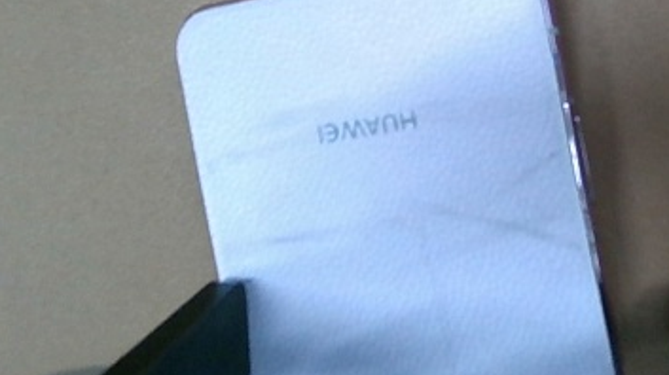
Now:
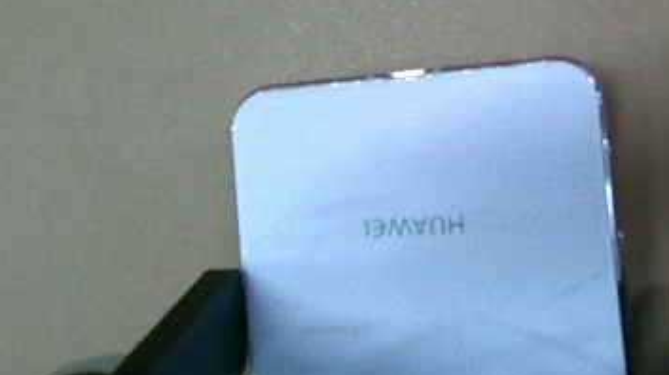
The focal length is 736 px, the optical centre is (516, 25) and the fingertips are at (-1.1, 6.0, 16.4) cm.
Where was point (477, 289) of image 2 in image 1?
[435, 182]
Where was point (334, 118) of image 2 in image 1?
[277, 28]
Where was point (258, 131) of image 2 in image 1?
[203, 50]
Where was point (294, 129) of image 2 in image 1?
[238, 44]
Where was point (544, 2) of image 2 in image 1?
out of view
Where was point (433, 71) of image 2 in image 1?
out of view
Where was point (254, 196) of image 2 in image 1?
[206, 114]
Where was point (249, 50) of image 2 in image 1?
out of view
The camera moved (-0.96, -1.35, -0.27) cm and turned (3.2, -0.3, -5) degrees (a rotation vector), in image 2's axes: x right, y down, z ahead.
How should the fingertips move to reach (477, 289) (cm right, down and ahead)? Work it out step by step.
In image 1: (435, 182)
Lens distortion: small
With the camera's turn undone = (435, 182) rotated by (-3.2, 0.3, 5) degrees = (422, 218)
Parallax in y = 218 − 289 = -71 px
Pixels from centre = 218 − 25 = 193 px
Depth = (focal length × move down − pixels from centre × move ahead) ÷ parallax = (736 × (-1.35) − 193 × (-0.27)) ÷ (-71) = (-993.6 − (-52.11)) ÷ (-71) = -941.49 ÷ (-71) = 13.3 cm
Right of the camera = (x − centre x) × depth ÷ focal length = (477 − 516) × 13.3 ÷ 736 = -0.7 cm
Down from the camera = (y − centre y) × depth ÷ focal length = (289 − 25) × 13.3 ÷ 736 = 4.8 cm
Offset = (right, down, depth) − fingertips = (-0.7, 4.8, 13.3) − (-1.1, 6.0, 16.4) = (0.4, -1.2, -3.1) cm
Is that point where the fingertips would close? maybe
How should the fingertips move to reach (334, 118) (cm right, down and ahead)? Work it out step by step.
In image 1: (277, 28)
Lens distortion: small
With the camera's turn undone = (277, 28) rotated by (-3.2, 0.3, 5) degrees = (280, 48)
Parallax in y = 48 − 118 = -70 px
Pixels from centre = 48 − 25 = 23 px
Depth = (focal length × move down − pixels from centre × move ahead) ÷ parallax = (736 × (-1.35) − 23 × (-0.27)) ÷ (-70) = (-993.6 − (-6.21)) ÷ (-70) = -987.39 ÷ (-70) = 14.1 cm
Right of the camera = (x − centre x) × depth ÷ focal length = (334 − 516) × 14.1 ÷ 736 = -3.5 cm
Down from the camera = (y − centre y) × depth ÷ focal length = (118 − 25) × 14.1 ÷ 736 = 1.8 cm
Offset = (right, down, depth) − fingertips = (-3.5, 1.8, 14.1) − (-1.1, 6.0, 16.4) = (-2.4, -4.2, -2.3) cm
Is that point where the fingertips would close? no
